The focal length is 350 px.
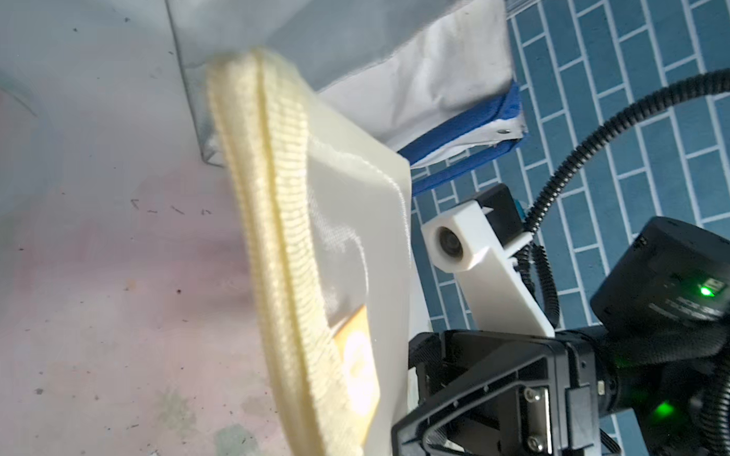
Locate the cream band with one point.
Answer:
(286, 247)

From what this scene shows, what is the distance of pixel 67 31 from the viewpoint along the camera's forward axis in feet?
0.780

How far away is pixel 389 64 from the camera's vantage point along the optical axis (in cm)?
25.6

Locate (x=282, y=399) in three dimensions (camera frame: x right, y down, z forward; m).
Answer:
(-0.016, 0.030, 0.062)

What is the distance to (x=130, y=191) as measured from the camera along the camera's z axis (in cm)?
23.8

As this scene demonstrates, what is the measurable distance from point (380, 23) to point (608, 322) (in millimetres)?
230

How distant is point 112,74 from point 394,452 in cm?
29.1

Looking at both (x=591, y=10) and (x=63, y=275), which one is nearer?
(x=63, y=275)

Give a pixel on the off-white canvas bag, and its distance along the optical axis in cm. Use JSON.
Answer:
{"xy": [351, 15], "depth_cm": 26.3}

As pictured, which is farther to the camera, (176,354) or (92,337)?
(176,354)

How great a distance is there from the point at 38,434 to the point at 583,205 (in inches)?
28.16

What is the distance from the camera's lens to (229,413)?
0.815ft

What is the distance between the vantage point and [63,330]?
181 mm

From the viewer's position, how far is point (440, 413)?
0.479 ft

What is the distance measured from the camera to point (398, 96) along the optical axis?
28.5 centimetres

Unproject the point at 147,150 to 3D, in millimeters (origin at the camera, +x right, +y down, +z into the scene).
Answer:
(-158, -51, 258)

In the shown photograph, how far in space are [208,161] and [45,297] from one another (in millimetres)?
154

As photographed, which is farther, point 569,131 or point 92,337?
point 569,131

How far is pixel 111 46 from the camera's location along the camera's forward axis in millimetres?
261
